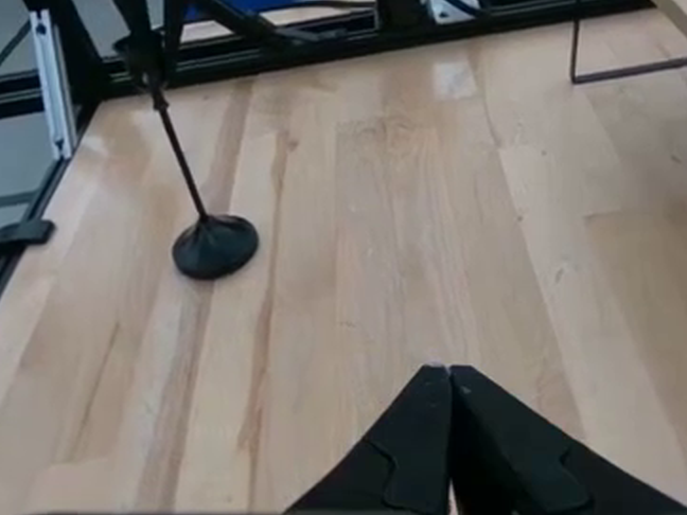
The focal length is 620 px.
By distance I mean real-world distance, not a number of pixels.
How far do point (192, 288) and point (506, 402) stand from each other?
416mm

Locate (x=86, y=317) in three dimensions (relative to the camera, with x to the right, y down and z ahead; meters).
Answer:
(-0.196, 0.046, 0.479)

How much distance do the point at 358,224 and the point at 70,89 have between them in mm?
420

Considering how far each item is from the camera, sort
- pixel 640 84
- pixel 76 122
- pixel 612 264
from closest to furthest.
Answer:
1. pixel 612 264
2. pixel 640 84
3. pixel 76 122

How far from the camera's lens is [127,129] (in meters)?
0.679

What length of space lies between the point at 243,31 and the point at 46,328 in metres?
0.384

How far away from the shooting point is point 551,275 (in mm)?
414

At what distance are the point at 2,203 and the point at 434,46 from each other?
213.9 cm

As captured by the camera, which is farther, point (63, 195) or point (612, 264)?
point (63, 195)

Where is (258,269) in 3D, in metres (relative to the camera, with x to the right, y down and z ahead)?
(-0.065, 0.010, 0.477)

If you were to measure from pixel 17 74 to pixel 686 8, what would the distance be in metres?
0.746

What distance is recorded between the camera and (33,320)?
488mm

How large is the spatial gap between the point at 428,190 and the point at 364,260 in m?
0.091

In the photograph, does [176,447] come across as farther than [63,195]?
No

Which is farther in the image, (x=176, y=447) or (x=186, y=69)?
(x=186, y=69)

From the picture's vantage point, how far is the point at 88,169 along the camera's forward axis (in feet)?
2.086

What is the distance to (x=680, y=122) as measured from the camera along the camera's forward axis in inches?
19.85

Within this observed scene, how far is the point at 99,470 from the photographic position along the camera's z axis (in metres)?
0.377

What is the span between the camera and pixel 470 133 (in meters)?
0.551

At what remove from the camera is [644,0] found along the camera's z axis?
650 mm

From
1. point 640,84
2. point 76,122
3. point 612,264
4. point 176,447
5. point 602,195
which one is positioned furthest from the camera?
point 76,122

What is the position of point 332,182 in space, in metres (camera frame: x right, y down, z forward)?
(-0.009, -0.065, 0.538)

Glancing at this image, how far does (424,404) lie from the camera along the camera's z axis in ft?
0.281
